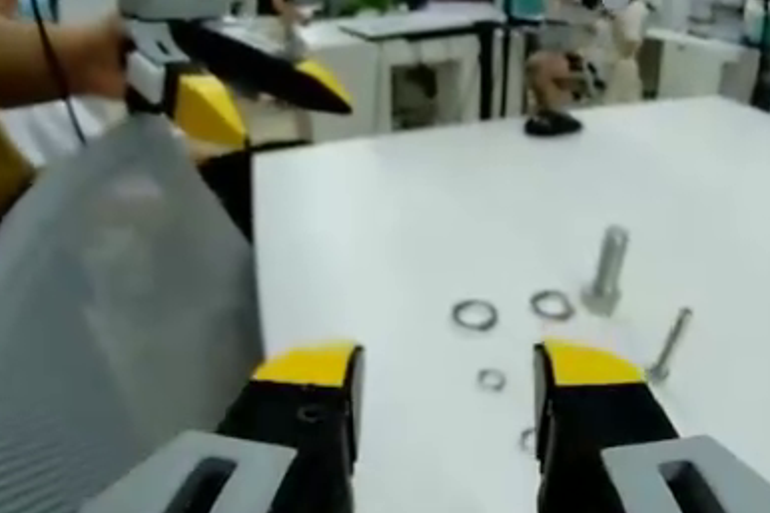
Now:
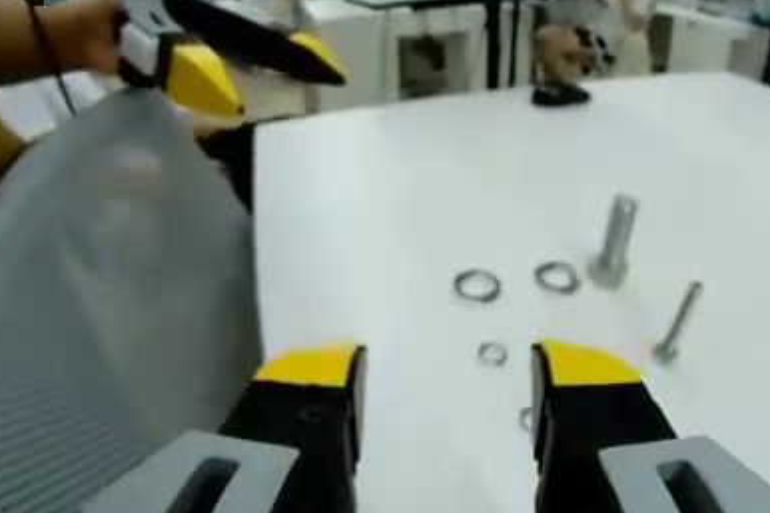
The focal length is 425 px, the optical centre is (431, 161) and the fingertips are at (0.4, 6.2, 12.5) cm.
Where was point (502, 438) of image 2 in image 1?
[501, 462]
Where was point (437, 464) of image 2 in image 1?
[438, 486]
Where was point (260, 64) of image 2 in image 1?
[266, 93]
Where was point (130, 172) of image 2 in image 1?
[132, 200]
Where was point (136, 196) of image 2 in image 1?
[139, 224]
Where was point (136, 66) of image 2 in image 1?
[143, 95]
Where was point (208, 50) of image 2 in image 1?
[214, 80]
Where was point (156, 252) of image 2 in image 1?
[162, 280]
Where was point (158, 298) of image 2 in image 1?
[165, 325]
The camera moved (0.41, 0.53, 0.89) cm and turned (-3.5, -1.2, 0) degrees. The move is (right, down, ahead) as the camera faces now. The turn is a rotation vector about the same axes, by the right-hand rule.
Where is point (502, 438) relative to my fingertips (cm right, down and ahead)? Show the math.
Same point in image 1: (501, 462)
Lens distortion: too large to triangulate
Depth ≈ 18.4 cm
Right of the camera ≈ 3.7 cm
Down from the camera ≈ 14.4 cm
From the fingertips = (right, down, depth) - fingertips = (3.7, 14.4, 18.4) - (0.4, 6.2, 12.5) = (3.3, 8.2, 5.9) cm
Between the fingers? no
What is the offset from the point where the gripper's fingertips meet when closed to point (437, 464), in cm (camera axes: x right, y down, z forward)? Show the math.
Same point in image 1: (438, 486)
Lens distortion: too large to triangulate
Depth ≈ 17.1 cm
Right of the camera ≈ 0.3 cm
Down from the camera ≈ 15.0 cm
From the fingertips = (right, down, depth) - fingertips = (0.3, 15.0, 17.1) - (0.4, 6.2, 12.5) = (-0.1, 8.8, 4.6) cm
Between the fingers? no
